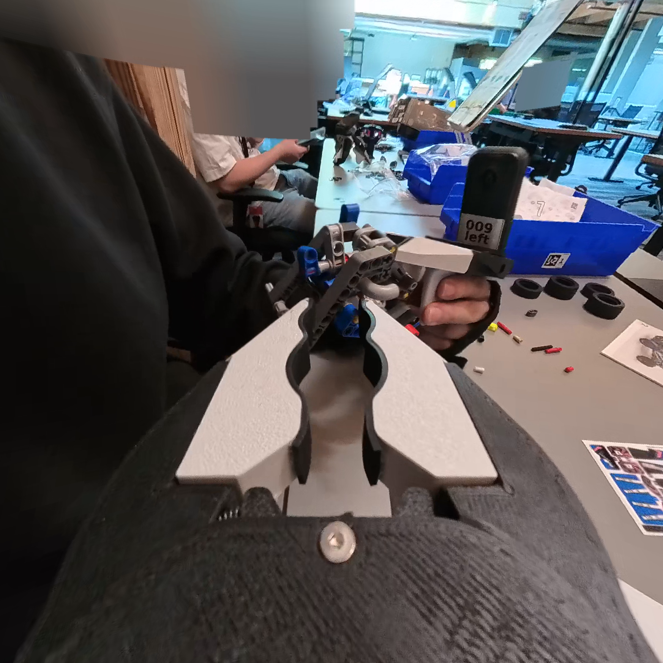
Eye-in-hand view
Q: Depth-wise, the point at <518, 125> or the point at <587, 10>: which comes first?
A. the point at <587, 10>
B. the point at <518, 125>
A: B.
Q: What distance is the point at <32, 511> from the camera at?
A. 2.9 inches
B. 6.1 inches
A: B.
Q: Given the point at <389, 234> and the point at <635, 465>, return the one closer to the camera.
A. the point at <389, 234>
B. the point at <635, 465>
A: A.
Q: Depth to the point at <168, 280>, please.
A. 5.7 inches
B. 12.4 inches
A: B.
Q: Depth of the point at <651, 160> from the viewer?
A. 260.6 inches
B. 65.3 inches
C. 32.7 inches
D. 130.4 inches
A: B.
